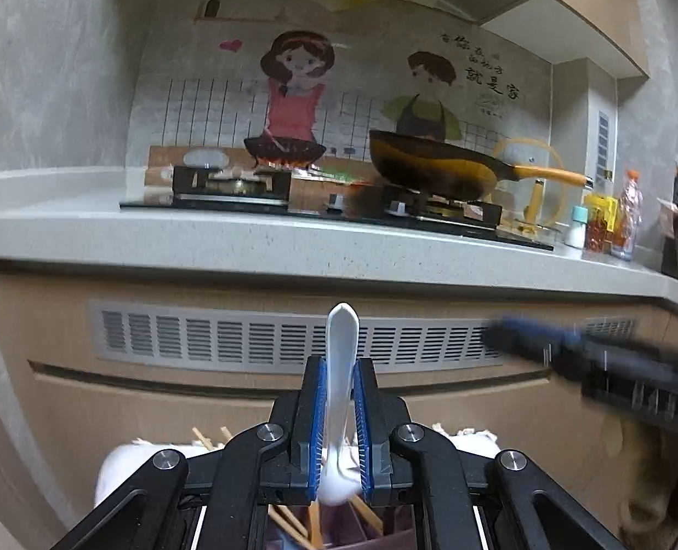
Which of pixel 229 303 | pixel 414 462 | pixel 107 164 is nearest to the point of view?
pixel 414 462

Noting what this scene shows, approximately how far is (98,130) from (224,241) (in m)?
0.580

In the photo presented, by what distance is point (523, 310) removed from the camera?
46.0 centimetres

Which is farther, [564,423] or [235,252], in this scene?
[564,423]

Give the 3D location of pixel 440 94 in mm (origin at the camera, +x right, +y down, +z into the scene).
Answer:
(309, -549, 889)

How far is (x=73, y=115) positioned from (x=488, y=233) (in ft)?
2.636

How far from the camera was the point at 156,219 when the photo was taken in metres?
0.296

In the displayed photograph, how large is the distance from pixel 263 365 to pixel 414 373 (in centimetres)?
20.4

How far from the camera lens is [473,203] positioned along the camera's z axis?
0.663 m

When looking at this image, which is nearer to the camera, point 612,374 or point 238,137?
point 612,374

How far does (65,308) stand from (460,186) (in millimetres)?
677

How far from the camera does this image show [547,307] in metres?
0.472

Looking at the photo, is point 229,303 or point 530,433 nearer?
point 229,303

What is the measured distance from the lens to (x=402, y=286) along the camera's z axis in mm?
402

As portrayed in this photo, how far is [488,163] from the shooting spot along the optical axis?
1.832 feet

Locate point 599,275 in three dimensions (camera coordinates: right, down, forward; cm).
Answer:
(44.9, 0.0, 45.4)

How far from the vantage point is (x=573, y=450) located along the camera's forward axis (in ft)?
2.166

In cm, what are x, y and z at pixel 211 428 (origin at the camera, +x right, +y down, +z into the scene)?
(-17.6, 21.3, 40.8)

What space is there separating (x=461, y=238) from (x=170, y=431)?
0.465m

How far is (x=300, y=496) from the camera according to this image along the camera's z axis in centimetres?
6.6

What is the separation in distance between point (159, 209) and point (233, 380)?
0.224 m

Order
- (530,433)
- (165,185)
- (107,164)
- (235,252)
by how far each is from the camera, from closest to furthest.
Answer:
(235,252) → (530,433) → (107,164) → (165,185)

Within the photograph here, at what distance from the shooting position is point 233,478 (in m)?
0.062
